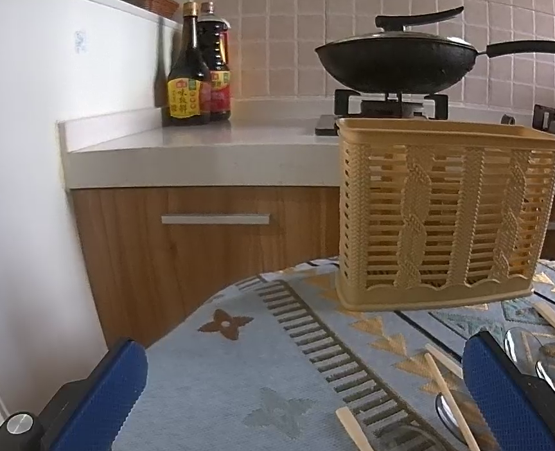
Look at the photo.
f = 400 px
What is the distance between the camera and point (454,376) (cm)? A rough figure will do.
About 22 cm.
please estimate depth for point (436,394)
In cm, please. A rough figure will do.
About 21 cm.
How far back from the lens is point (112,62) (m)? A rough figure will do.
About 0.59 m.
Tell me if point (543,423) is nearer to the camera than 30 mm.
No.
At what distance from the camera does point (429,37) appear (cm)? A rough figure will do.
About 54 cm.
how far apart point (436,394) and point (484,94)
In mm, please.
About 952 mm.
